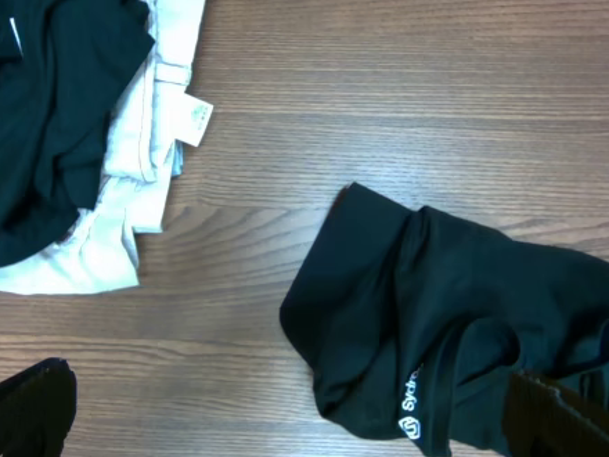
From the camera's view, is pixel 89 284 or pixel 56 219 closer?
pixel 56 219

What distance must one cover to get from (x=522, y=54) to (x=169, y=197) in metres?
0.364

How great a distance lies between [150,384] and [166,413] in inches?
1.18

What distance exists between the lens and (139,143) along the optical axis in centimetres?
33.0

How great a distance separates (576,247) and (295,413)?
304 millimetres

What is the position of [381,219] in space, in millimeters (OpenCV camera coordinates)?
(68, -8, 406)

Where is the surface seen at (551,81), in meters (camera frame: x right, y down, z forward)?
(0.238, -0.142, 0.436)

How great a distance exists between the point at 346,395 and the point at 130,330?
0.658 feet

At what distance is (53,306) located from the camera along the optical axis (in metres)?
0.401

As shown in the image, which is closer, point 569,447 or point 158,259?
point 569,447

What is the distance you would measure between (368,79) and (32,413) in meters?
0.405

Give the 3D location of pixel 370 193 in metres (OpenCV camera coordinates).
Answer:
(0.059, -0.032, 0.410)

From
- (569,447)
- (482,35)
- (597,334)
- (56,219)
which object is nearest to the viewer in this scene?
(569,447)

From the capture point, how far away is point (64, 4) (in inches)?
10.82

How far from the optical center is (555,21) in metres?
0.440

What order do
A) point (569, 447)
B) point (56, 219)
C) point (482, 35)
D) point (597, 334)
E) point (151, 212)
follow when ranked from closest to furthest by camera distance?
point (569, 447) → point (56, 219) → point (151, 212) → point (597, 334) → point (482, 35)

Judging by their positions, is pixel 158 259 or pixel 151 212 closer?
pixel 151 212

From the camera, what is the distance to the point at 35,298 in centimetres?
40.1

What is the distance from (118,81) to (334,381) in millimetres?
272

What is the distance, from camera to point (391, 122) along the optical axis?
42.6 cm

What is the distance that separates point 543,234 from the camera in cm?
42.7

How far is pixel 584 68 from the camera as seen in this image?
0.438m

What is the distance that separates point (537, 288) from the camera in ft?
1.294
